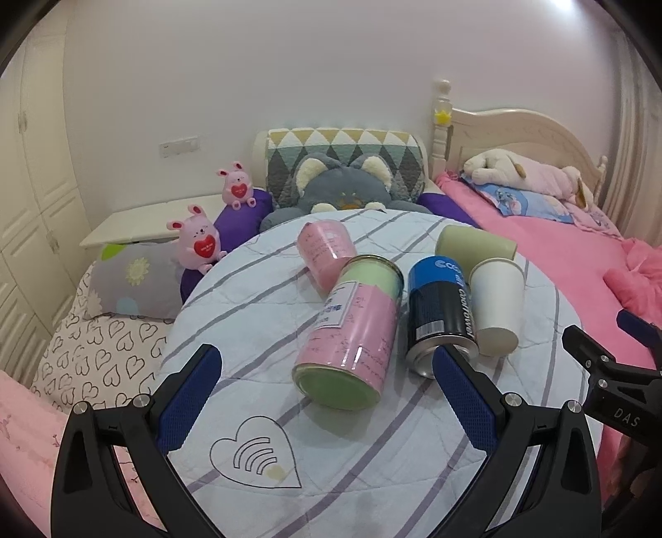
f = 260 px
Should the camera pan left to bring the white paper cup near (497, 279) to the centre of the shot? No
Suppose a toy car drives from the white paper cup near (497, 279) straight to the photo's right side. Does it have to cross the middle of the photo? No
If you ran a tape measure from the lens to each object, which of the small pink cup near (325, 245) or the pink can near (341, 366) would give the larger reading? The small pink cup
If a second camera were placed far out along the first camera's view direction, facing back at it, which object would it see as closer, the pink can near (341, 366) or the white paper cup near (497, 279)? The white paper cup
